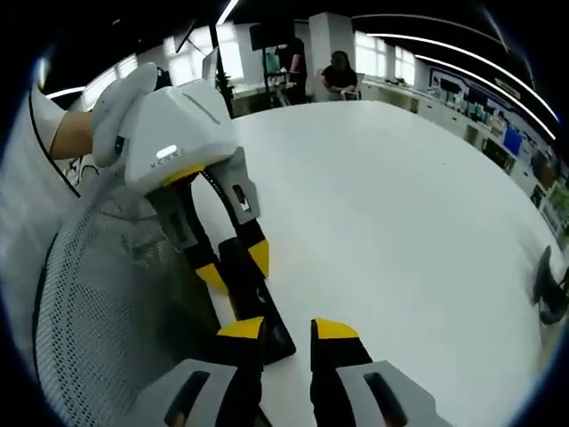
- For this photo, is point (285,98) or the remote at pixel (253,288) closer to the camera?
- The remote at pixel (253,288).
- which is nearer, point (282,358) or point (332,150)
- Point (282,358).
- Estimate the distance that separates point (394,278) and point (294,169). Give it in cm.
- 25.8cm.
